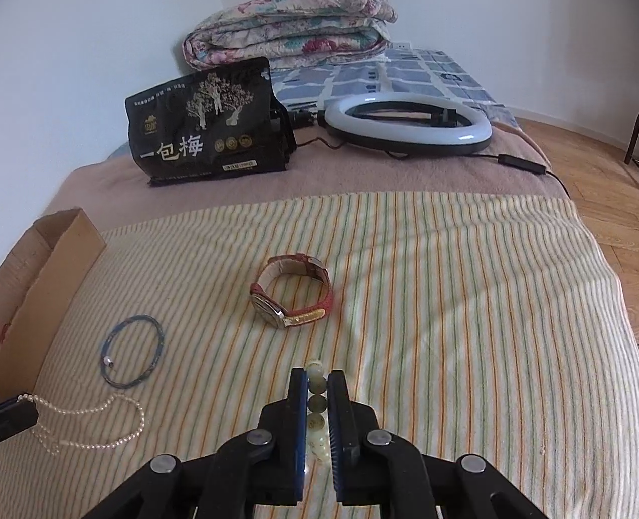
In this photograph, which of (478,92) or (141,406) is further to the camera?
(478,92)

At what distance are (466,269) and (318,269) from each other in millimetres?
119

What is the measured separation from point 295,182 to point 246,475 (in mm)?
330

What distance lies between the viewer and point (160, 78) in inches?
34.02

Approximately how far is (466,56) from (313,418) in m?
1.664

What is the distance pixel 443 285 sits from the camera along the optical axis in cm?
22.2

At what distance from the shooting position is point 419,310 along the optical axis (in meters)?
0.211

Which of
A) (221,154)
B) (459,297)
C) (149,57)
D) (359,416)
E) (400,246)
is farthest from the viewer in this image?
(149,57)

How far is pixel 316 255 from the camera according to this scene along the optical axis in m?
0.261

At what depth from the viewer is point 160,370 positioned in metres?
0.205

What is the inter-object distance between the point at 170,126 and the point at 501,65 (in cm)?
157.2

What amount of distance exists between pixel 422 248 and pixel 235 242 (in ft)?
0.559

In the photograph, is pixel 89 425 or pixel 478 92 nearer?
pixel 89 425

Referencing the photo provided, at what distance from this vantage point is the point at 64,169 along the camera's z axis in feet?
1.865

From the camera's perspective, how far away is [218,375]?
19.6 centimetres

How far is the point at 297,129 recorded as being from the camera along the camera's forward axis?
0.472m

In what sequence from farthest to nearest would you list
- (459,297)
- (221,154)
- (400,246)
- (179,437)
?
(221,154) > (400,246) > (459,297) > (179,437)

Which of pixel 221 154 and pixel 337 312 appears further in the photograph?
pixel 221 154

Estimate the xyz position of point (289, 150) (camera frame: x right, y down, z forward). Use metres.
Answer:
(-0.040, -0.148, 0.398)

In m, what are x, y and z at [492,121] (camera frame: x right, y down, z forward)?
(0.299, -0.249, 0.440)

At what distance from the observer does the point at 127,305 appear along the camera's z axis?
257 millimetres

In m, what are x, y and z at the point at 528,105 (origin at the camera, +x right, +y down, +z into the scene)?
(1.113, -0.870, 1.228)

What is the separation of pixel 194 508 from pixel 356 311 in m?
0.175
